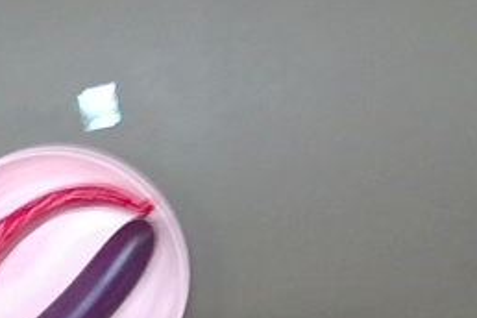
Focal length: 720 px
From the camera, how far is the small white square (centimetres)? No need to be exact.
56 centimetres
